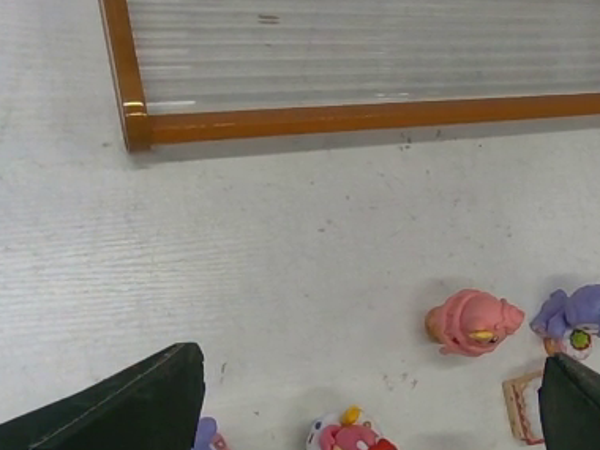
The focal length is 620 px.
Operator: If the pink figurine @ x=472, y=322 were pushed directly toward the centre of the photo, which way would it move in the image, left or right?
Robot: Left
Operator: If this image were projected onto a thin screen and watched from in front of the screen, would the pink figurine appear to the left or right of the purple bunny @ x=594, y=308?
Robot: Left
